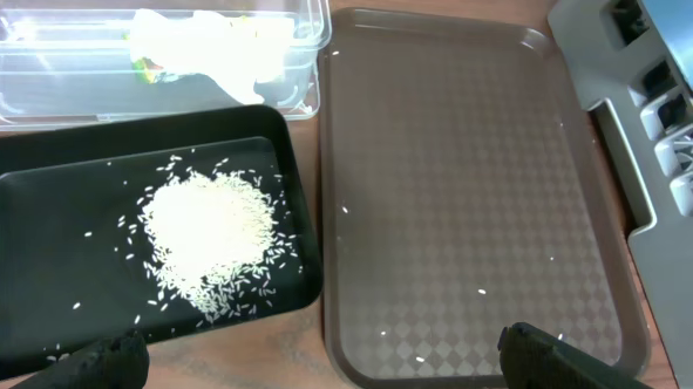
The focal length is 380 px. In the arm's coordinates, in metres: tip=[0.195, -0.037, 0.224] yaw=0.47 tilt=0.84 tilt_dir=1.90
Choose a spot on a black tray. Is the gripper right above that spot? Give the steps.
Black tray: pixel (38, 191)
Spot straight below the gripper: (275, 356)
Error right in the image ~ -0.213 m
Error up in the image ~ 0.133 m
Image right, in the arm's axes = (cos(yaw), sin(yaw)) = (cos(0.47), sin(0.47)) = (0.892, 0.453)
Image up, in the arm's axes = (-sin(yaw), cos(yaw)) = (-0.453, 0.892)
Move = error right * image right + error up * image up = -0.213 * (0.892, 0.453) + 0.133 * (-0.453, 0.892) = (-0.250, 0.022) m
Goal = tip + move = (0.195, -0.037) + (-0.250, 0.022) = (-0.055, -0.015) m
Length of the move = sqrt((-0.250)**2 + 0.022**2) = 0.251 m
Lined up (within 0.02 m)? 0.251 >= 0.02, so no
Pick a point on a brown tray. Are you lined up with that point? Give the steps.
Brown tray: pixel (473, 246)
Spot straight below the gripper: (275, 356)
Error right in the image ~ 0.185 m
Error up in the image ~ 0.100 m
Image right, in the arm's axes = (cos(yaw), sin(yaw)) = (cos(0.47), sin(0.47)) = (0.892, 0.453)
Image up, in the arm's axes = (-sin(yaw), cos(yaw)) = (-0.453, 0.892)
Move = error right * image right + error up * image up = 0.185 * (0.892, 0.453) + 0.100 * (-0.453, 0.892) = (0.120, 0.173) m
Goal = tip + move = (0.195, -0.037) + (0.120, 0.173) = (0.315, 0.136) m
Length of the move = sqrt(0.120**2 + 0.173**2) = 0.211 m
Lined up (within 0.02 m)? 0.211 >= 0.02, so no
